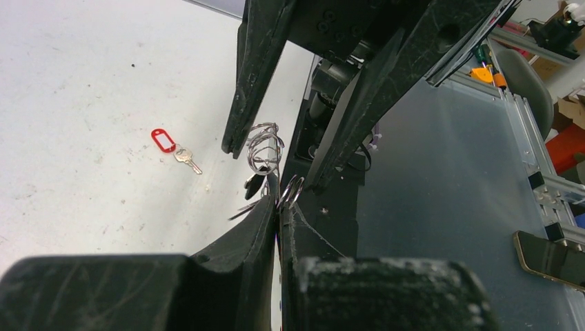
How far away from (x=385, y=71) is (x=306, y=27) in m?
0.053

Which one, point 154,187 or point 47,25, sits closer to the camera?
point 154,187

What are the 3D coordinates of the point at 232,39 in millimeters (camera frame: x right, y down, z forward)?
(-122, -273, 626)

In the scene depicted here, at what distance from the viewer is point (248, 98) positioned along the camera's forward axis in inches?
4.79

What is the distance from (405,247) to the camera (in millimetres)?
461

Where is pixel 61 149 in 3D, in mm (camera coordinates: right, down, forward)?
(-314, -26, 405)

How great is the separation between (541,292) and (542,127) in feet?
1.677

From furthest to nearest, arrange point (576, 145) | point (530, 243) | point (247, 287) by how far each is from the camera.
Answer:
point (576, 145), point (530, 243), point (247, 287)

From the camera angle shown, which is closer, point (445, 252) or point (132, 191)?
point (132, 191)

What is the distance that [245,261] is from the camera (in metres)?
0.071

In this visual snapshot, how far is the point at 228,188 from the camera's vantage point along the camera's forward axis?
1.433ft

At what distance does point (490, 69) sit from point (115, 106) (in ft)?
3.187

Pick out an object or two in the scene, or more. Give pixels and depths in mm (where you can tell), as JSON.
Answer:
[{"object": "keyring", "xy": [265, 147]}, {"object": "red-tagged key", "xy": [185, 158], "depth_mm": 444}, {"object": "table", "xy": [83, 103], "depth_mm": 453}]

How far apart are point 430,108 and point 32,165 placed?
726 millimetres

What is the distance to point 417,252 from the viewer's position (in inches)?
18.24

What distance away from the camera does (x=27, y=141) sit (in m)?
0.399

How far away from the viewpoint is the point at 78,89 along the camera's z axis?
465 millimetres

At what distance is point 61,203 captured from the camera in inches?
14.49
